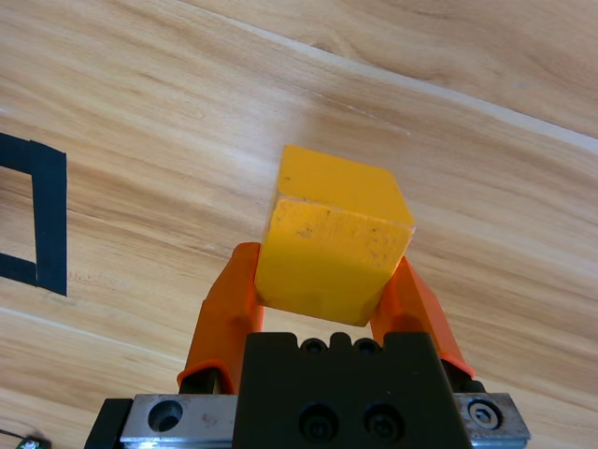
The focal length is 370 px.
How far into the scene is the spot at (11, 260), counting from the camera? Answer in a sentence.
From where the picture was taken, the spot at (11, 260) is about 23.3 centimeters away.

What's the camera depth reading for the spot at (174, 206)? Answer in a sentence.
Measured from the camera, the spot at (174, 206) is 20.4 centimeters away.

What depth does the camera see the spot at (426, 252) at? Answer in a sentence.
The distance from the camera to the spot at (426, 252) is 20.3 centimeters.

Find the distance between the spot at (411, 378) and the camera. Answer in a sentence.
The camera sees the spot at (411, 378) at a depth of 7.3 centimeters.

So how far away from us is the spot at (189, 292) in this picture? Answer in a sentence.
In camera coordinates, the spot at (189, 292) has a depth of 23.2 centimeters.

